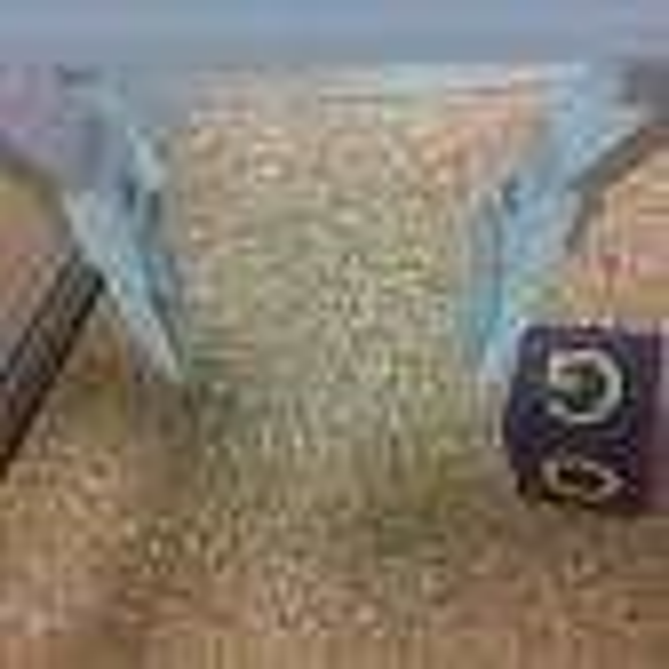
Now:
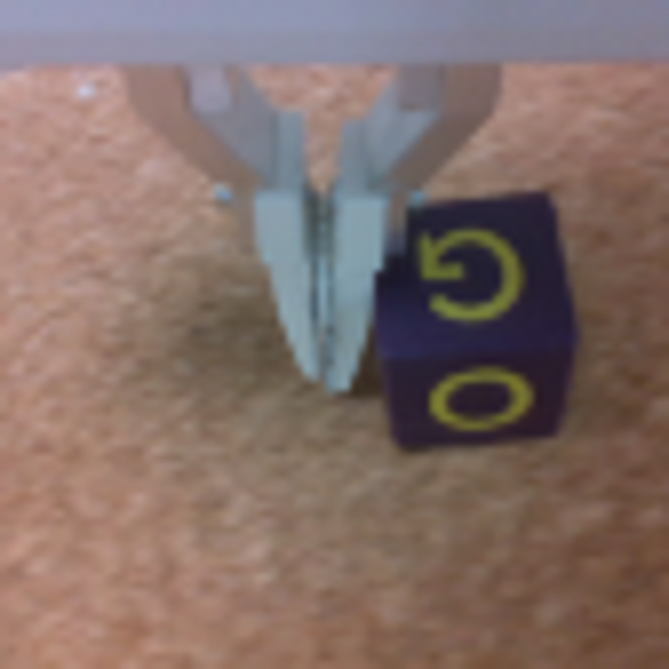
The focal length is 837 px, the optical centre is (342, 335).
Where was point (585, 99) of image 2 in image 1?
out of view
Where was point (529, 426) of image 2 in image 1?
moved
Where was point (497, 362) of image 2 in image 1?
moved
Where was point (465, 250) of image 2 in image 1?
moved
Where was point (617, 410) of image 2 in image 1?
out of view
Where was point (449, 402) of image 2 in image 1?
moved
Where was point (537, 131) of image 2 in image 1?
out of view
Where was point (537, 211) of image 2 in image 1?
moved
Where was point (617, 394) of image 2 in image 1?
out of view
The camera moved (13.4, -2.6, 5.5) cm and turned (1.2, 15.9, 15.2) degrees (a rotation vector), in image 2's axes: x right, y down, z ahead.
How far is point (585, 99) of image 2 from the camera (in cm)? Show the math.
In image 1: out of view, so can't triangulate
Depth: about 22.9 cm
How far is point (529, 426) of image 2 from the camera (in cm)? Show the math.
In image 1: it moved, so can't triangulate
Depth: about 17.8 cm
